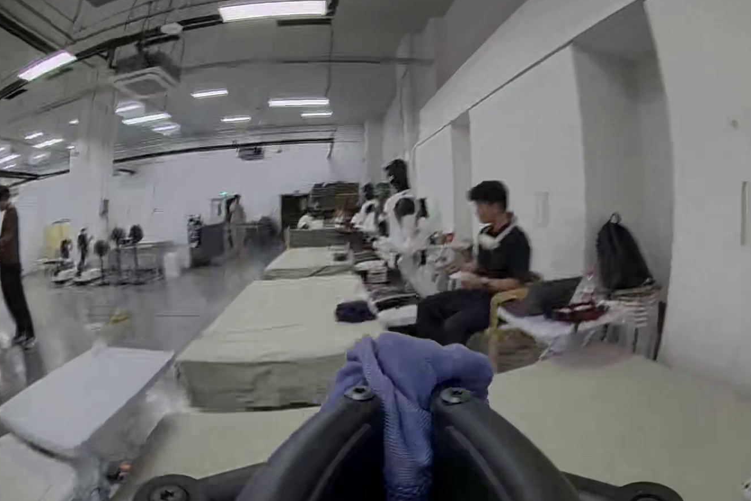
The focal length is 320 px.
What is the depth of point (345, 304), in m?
1.997
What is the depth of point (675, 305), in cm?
127.4
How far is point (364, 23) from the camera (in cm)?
582.8
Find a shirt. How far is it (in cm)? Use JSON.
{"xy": [504, 260], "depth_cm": 188.8}
